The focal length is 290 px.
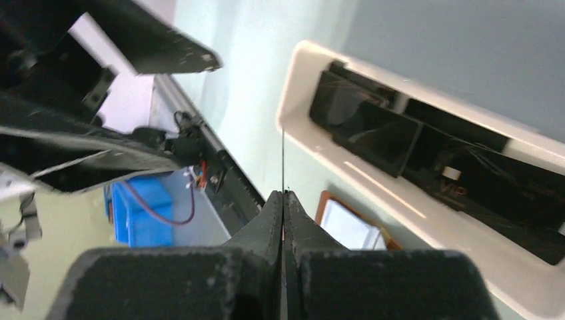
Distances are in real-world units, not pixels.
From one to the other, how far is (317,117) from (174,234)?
63.8cm

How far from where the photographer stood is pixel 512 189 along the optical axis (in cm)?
20.8

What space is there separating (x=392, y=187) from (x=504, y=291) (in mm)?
103

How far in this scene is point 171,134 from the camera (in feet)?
2.307

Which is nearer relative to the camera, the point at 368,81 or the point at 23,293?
the point at 368,81

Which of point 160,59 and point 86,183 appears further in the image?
point 160,59

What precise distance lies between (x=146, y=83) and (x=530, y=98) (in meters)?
0.811

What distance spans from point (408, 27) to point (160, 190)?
0.743m

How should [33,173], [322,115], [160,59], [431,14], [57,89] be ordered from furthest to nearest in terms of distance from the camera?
[322,115]
[431,14]
[160,59]
[57,89]
[33,173]

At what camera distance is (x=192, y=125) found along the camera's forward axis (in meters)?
0.599

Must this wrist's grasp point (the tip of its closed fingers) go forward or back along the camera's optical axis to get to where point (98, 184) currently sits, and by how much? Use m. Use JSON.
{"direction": "forward", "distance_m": 0.024}

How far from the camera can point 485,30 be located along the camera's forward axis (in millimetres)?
215

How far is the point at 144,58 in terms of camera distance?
20.7 cm

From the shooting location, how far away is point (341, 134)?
0.981 ft

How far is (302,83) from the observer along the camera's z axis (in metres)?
0.305

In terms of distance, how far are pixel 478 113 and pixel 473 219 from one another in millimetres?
85

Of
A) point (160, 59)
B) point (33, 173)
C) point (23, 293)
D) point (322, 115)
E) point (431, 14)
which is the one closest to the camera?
point (33, 173)

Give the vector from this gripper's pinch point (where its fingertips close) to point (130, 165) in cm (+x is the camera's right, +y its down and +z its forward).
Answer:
(-8.7, -1.5, 1.3)

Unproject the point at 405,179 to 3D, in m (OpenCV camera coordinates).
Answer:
(0.113, 0.016, 0.267)

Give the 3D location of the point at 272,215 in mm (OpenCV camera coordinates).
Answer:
(-5, 19, 104)

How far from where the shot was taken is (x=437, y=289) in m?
0.031

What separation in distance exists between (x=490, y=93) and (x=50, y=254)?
186.3 centimetres

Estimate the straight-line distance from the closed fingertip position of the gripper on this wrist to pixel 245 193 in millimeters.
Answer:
353

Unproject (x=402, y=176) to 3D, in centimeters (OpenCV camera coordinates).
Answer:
(11.1, 1.4, 26.9)

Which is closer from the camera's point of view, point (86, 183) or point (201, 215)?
point (86, 183)

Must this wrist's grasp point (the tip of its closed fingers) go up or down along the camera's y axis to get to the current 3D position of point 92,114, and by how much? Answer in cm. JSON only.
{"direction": "up", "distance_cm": 4.9}

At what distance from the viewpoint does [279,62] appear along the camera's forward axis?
392 millimetres
